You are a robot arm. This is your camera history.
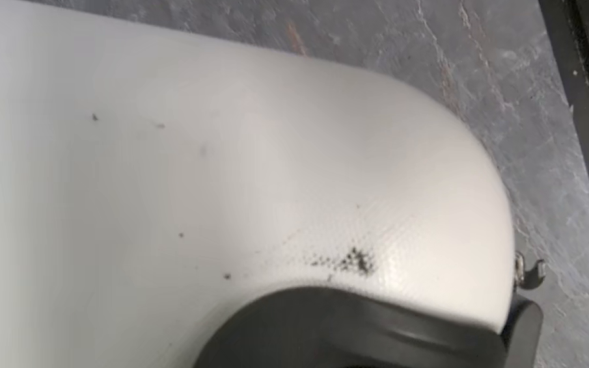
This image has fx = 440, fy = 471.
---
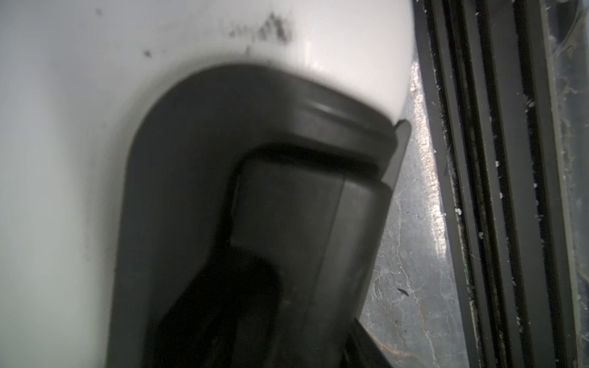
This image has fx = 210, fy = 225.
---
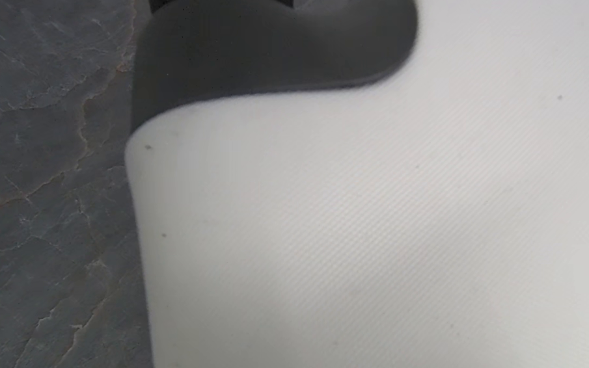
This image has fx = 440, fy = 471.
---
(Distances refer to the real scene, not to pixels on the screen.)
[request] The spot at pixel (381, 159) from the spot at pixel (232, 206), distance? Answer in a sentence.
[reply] The Euclidean distance from the spot at pixel (381, 159) to the spot at pixel (232, 206) measures 37 mm.
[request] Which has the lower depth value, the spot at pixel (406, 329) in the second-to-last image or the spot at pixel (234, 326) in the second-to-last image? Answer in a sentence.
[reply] In the comparison between the spot at pixel (406, 329) in the second-to-last image and the spot at pixel (234, 326) in the second-to-last image, the closer to the camera is the spot at pixel (234, 326) in the second-to-last image.
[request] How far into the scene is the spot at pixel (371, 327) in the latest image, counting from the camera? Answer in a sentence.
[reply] Measured from the camera, the spot at pixel (371, 327) in the latest image is 93 mm away.
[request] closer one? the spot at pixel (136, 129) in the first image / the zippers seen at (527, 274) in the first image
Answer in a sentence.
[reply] When the spot at pixel (136, 129) in the first image and the zippers seen at (527, 274) in the first image are compared by distance to the camera, the closer is the spot at pixel (136, 129) in the first image.
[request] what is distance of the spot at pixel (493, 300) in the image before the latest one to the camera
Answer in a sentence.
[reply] The camera sees the spot at pixel (493, 300) in the image before the latest one at a depth of 246 mm.
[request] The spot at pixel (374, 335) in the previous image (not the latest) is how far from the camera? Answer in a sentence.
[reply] The image puts the spot at pixel (374, 335) in the previous image (not the latest) at a depth of 64 mm.
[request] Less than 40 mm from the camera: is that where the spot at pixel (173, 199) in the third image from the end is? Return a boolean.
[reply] false
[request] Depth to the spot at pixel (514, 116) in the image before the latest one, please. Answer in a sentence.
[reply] The depth at the spot at pixel (514, 116) in the image before the latest one is 205 mm.
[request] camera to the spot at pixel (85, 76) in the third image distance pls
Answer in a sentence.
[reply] The spot at pixel (85, 76) in the third image appears at a camera distance of 351 mm.
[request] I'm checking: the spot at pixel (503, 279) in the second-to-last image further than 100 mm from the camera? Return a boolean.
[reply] true
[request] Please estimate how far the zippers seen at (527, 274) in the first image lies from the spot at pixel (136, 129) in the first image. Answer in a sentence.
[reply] distance from the zippers seen at (527, 274) in the first image to the spot at pixel (136, 129) in the first image is roughly 238 mm
